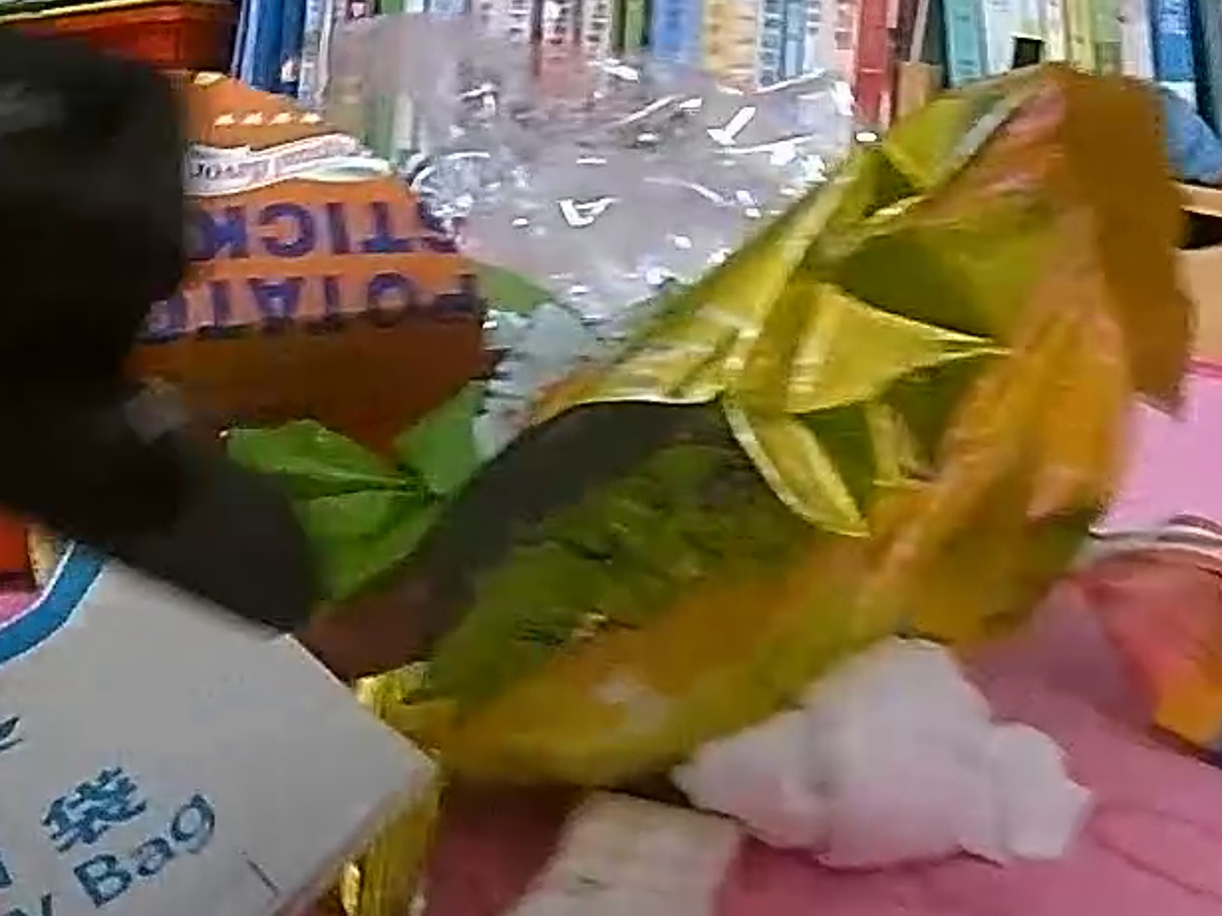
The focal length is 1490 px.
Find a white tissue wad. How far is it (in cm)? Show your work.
Pixel: (885, 752)
Opposite edges: (875, 651), (884, 867)
Size in the image = √((884 − 875)² + (867 − 651)²) = 216 px
Real size ≈ 3.2 cm
Distance from the camera = focal length × real size ÷ size in the image = 1490 × 3.2 ÷ 216 = 22.1 cm
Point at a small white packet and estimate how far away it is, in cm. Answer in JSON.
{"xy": [624, 893], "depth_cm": 19.2}
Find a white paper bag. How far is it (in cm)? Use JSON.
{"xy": [150, 793], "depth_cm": 20.2}
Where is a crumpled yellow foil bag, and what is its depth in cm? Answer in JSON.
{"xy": [821, 475], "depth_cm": 18.8}
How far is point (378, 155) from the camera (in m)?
0.299
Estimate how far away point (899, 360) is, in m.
0.188
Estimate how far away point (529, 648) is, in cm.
19.6
